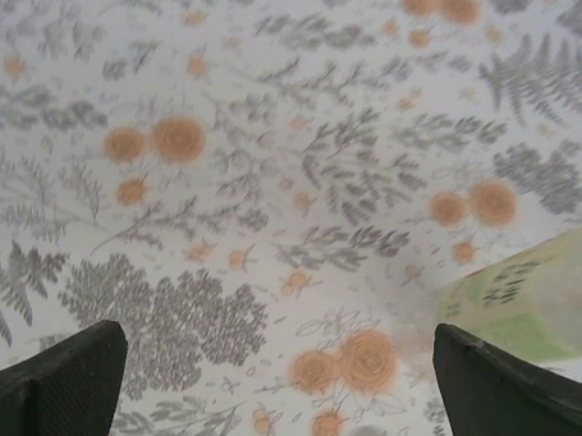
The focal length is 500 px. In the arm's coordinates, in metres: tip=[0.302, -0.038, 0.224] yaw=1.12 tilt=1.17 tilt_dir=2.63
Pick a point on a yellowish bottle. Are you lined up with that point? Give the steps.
Yellowish bottle: pixel (559, 301)
Spot straight below the gripper: (233, 385)
Gap right in the picture: about 0.123 m
Gap up in the picture: about 0.023 m
Picture right, in the arm's axes = (cos(yaw), sin(yaw)) = (cos(1.12), sin(1.12)) = (0.436, 0.900)
Picture up, in the arm's axes = (-sin(yaw), cos(yaw)) = (-0.900, 0.436)
Move = gap right * picture right + gap up * picture up = 0.123 * (0.436, 0.900) + 0.023 * (-0.900, 0.436) = (0.033, 0.121) m
Goal = tip + move = (0.302, -0.038) + (0.033, 0.121) = (0.335, 0.083) m
Length of the move = sqrt(0.033^2 + 0.121^2) = 0.125 m
Lined up (within 0.02 m)? 0.125 >= 0.02, so no
